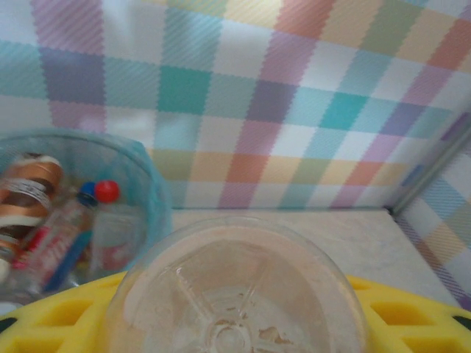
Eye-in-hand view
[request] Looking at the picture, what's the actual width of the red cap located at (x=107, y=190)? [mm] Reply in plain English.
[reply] The width across the red cap located at (x=107, y=190) works out to 32 mm.
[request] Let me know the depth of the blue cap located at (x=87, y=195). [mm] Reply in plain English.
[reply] The range from the camera to the blue cap located at (x=87, y=195) is 385 mm.
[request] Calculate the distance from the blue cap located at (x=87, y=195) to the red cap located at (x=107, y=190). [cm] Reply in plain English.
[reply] A string stretched from the blue cap located at (x=87, y=195) to the red cap located at (x=107, y=190) would measure 3 cm.
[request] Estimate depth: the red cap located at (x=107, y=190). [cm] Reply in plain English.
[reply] Along the camera's viewing axis, the red cap located at (x=107, y=190) is 38 cm out.
